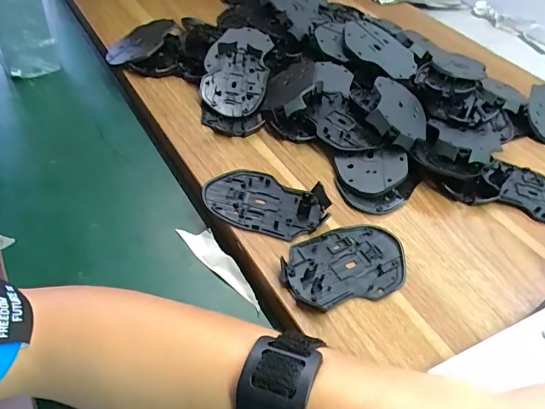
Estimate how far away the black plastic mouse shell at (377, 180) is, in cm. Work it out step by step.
Opposite edges: (335, 180), (420, 180)
True size ≈ 8.8 cm
Size in pixels = 420 - 335 = 85 px
Focal length ≈ 420 px
Depth = focal length × true size / size in pixels = 420 × 8.8 / 85 = 43.5 cm
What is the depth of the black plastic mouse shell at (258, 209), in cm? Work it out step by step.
Opposite edges: (201, 193), (329, 216)
True size ≈ 12.2 cm
Size in pixels = √((329 - 201)² + (216 - 193)²) = 130 px
Depth = focal length × true size / size in pixels = 420 × 12.2 / 130 = 39.4 cm
